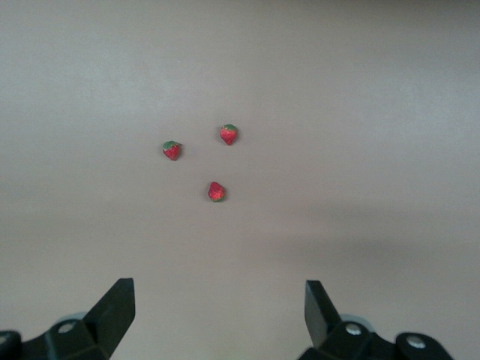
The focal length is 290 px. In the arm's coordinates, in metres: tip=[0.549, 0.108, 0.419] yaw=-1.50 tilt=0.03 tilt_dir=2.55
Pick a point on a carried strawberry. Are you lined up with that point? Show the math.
Carried strawberry: at (215, 191)
Going straight down, the gripper lands at: (238, 182)
Error right in the image ~ -0.043 m
Error up in the image ~ -0.014 m
Image right, in the arm's axes = (cos(yaw), sin(yaw)) = (cos(-1.50), sin(-1.50)) = (0.071, -0.997)
Image up, in the arm's axes = (-sin(yaw), cos(yaw)) = (0.997, 0.071)
Move = error right * image right + error up * image up = -0.043 * (0.071, -0.997) + (-0.014) * (0.997, 0.071) = (-0.017, 0.042) m
Target = tip + move = (0.549, 0.108) + (-0.017, 0.042) = (0.532, 0.150) m
Distance to move = sqrt((-0.017)**2 + 0.042**2) = 0.045 m
Lined up (within 0.02 m)? 0.045 >= 0.02, so no
